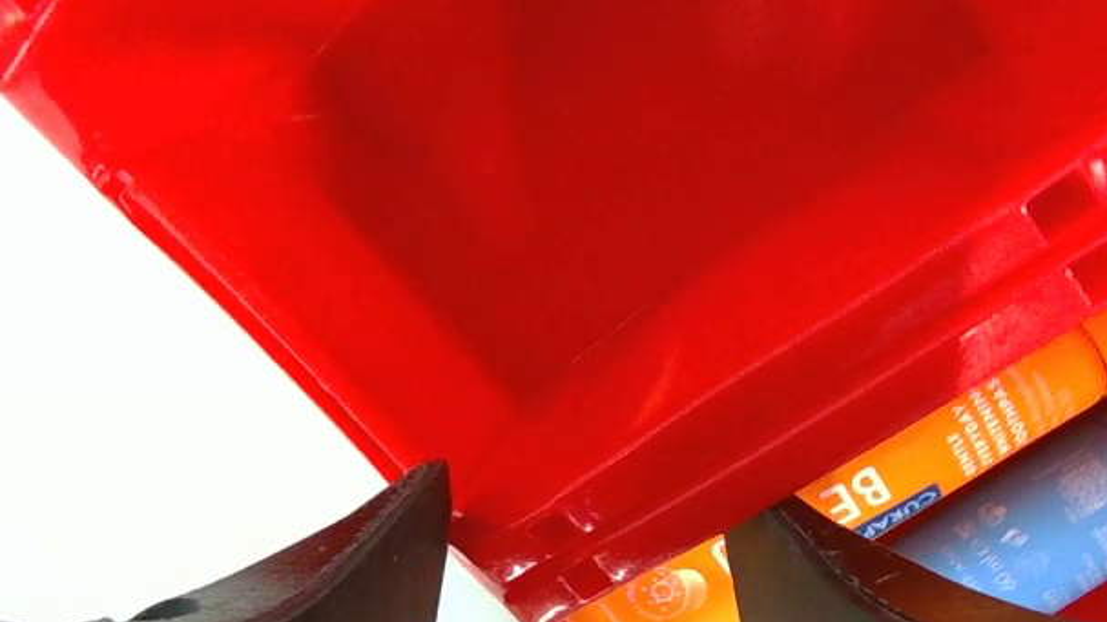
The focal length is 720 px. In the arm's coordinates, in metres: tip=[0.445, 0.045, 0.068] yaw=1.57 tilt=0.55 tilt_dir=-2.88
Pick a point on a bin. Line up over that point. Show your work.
Bin: pixel (602, 174)
Spot straight below the gripper: (586, 476)
Error right in the image ~ -0.002 m
Error up in the image ~ 0.058 m
Image right, in the arm's axes = (cos(yaw), sin(yaw)) = (cos(1.57), sin(1.57)) = (0.001, 1.000)
Image up, in the arm's axes = (-sin(yaw), cos(yaw)) = (-1.000, 0.001)
Move = error right * image right + error up * image up = -0.002 * (0.001, 1.000) + 0.058 * (-1.000, 0.001) = (-0.058, -0.002) m
New position = tip + move = (0.445, 0.045) + (-0.058, -0.002) = (0.387, 0.043) m
Length of the move = sqrt((-0.058)**2 + (-0.002)**2) = 0.058 m
Lined up before the move (within 0.02 m)? 0.058 >= 0.02, so no
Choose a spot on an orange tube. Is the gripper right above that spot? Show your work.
Orange tube: pixel (912, 484)
Spot straight below the gripper: (586, 476)
Error right in the image ~ 0.071 m
Error up in the image ~ -0.006 m
Image right, in the arm's axes = (cos(yaw), sin(yaw)) = (cos(1.57), sin(1.57)) = (0.001, 1.000)
Image up, in the arm's axes = (-sin(yaw), cos(yaw)) = (-1.000, 0.001)
Move = error right * image right + error up * image up = 0.071 * (0.001, 1.000) + (-0.006) * (-1.000, 0.001) = (0.006, 0.071) m
New position = tip + move = (0.445, 0.045) + (0.006, 0.071) = (0.451, 0.116) m
Length of the move = sqrt(0.006**2 + 0.071**2) = 0.071 m
Lined up (within 0.02 m)? 0.071 >= 0.02, so no
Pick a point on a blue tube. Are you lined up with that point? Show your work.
Blue tube: pixel (1040, 520)
Spot straight below the gripper: (586, 476)
Error right in the image ~ 0.103 m
Error up in the image ~ -0.018 m
Image right, in the arm's axes = (cos(yaw), sin(yaw)) = (cos(1.57), sin(1.57)) = (0.001, 1.000)
Image up, in the arm's axes = (-sin(yaw), cos(yaw)) = (-1.000, 0.001)
Move = error right * image right + error up * image up = 0.103 * (0.001, 1.000) + (-0.018) * (-1.000, 0.001) = (0.018, 0.103) m
New position = tip + move = (0.445, 0.045) + (0.018, 0.103) = (0.463, 0.148) m
Length of the move = sqrt(0.018**2 + 0.103**2) = 0.105 m
Lined up (within 0.02 m)? 0.105 >= 0.02, so no
